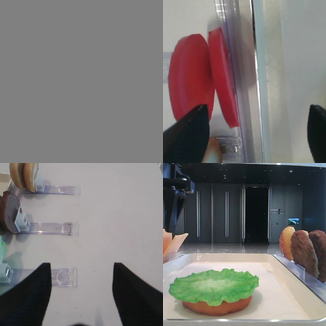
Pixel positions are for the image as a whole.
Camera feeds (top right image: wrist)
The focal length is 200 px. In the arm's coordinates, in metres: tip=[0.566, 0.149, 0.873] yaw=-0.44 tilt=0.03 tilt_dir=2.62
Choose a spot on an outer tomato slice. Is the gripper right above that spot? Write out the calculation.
Outer tomato slice: at (190, 80)
Spot straight below the gripper: (259, 61)
Offset right in the image: about -0.048 m
Offset up in the image: about 0.011 m (measured parallel to the ground, though from here the point appears below the landing spot)
Image right, in the arm's axes = (cos(yaw), sin(yaw)) = (cos(-0.44), sin(-0.44)) = (0.905, -0.426)
Image up, in the arm's axes = (-sin(yaw), cos(yaw)) = (0.426, 0.905)
Move = offset right * image right + offset up * image up = -0.048 * (0.905, -0.426) + 0.011 * (0.426, 0.905) = (-0.039, 0.030) m
Target = tip + move = (0.566, 0.149) + (-0.039, 0.030) = (0.527, 0.179) m
Distance to move = sqrt((-0.039)^2 + 0.030^2) = 0.049 m
Lined up (within 0.02 m)? 0.049 >= 0.02, so no
